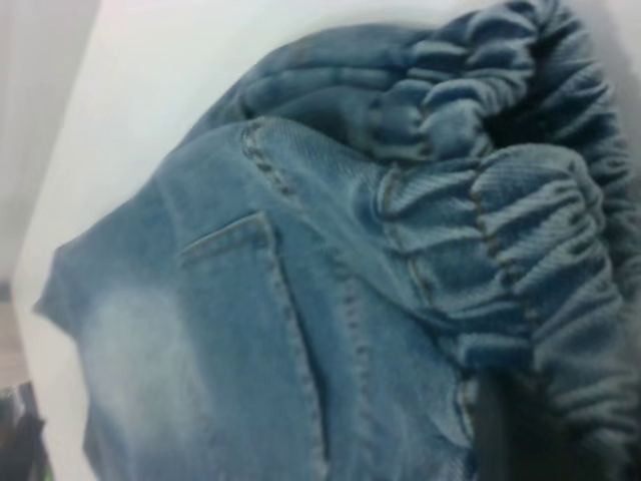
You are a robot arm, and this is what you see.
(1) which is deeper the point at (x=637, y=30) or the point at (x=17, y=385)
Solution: point at (x=17, y=385)
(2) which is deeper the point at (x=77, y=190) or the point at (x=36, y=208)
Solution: point at (x=36, y=208)
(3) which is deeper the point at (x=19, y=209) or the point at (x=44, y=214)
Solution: point at (x=19, y=209)
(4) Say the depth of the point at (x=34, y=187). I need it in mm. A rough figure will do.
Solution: 666
